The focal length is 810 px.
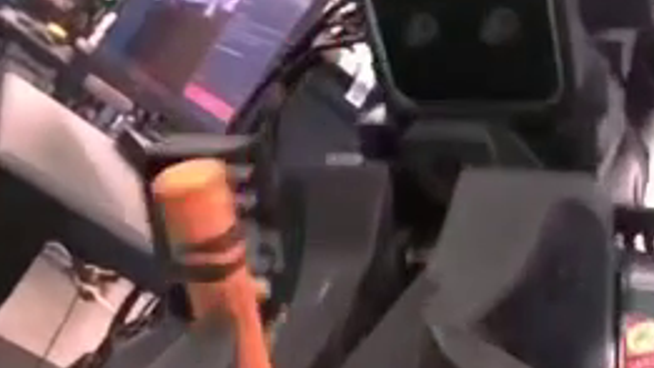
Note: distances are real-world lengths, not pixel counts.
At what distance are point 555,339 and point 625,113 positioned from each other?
3.80 inches

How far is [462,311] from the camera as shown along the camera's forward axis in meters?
0.163

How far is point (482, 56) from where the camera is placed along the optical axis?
0.706 feet

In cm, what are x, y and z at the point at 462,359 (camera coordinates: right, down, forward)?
(1.5, 2.0, 9.3)

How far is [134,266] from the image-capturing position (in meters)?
0.913

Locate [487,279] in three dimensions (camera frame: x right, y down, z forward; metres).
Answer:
(0.032, 0.020, 0.169)

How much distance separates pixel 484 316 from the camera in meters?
0.162

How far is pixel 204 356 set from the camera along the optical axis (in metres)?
0.087

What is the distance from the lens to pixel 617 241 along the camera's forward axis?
0.654 ft

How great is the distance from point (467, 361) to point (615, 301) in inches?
4.37

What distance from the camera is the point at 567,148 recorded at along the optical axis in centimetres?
21.8

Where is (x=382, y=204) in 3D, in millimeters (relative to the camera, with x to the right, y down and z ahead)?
(13, 5, 200)

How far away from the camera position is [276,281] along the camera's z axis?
220 mm

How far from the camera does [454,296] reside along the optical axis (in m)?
0.167

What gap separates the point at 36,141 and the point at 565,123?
894 millimetres
